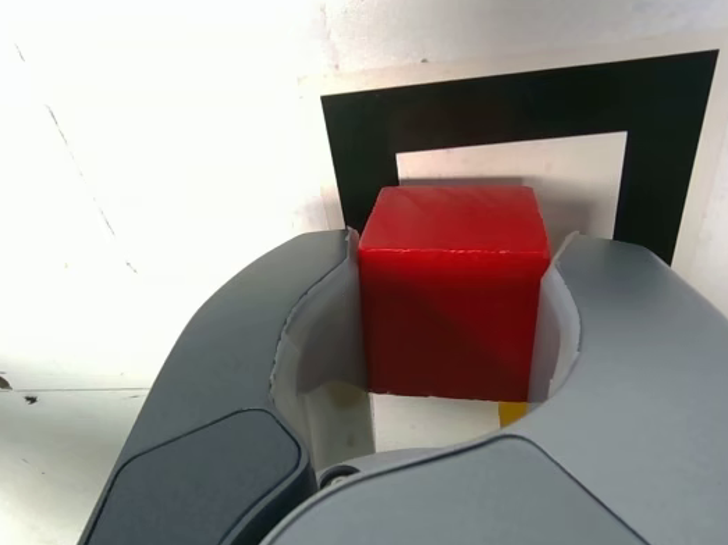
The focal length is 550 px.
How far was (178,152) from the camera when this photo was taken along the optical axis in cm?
15.9

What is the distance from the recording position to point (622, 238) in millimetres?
161

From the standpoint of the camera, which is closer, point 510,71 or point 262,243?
point 510,71

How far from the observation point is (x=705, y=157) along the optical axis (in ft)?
0.474

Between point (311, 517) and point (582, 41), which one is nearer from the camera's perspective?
point (311, 517)

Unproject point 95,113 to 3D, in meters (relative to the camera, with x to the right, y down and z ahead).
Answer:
(-0.077, -0.045, 0.155)

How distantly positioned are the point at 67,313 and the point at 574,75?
18.8 centimetres

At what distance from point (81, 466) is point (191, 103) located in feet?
0.669

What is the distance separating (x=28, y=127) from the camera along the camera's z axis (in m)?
0.159

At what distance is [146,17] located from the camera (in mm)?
138

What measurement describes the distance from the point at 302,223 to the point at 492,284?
0.251ft

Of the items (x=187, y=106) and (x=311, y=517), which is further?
(x=187, y=106)

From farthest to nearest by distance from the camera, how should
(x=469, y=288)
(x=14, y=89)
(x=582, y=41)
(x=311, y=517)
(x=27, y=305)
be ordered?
(x=27, y=305) → (x=14, y=89) → (x=582, y=41) → (x=469, y=288) → (x=311, y=517)

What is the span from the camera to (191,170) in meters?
0.162

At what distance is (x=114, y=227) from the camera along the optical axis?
0.177m

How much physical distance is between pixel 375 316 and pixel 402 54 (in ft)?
0.221

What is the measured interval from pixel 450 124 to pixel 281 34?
1.93 inches

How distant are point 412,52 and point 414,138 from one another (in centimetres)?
2.2

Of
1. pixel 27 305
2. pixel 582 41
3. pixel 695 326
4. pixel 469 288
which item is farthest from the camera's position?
pixel 27 305

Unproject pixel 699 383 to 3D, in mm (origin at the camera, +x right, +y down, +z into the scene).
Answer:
(43, 14, 69)

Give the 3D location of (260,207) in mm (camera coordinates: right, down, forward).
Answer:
(-32, -20, 167)

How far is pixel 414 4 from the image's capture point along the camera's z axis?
0.428ft

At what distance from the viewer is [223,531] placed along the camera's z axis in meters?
0.061
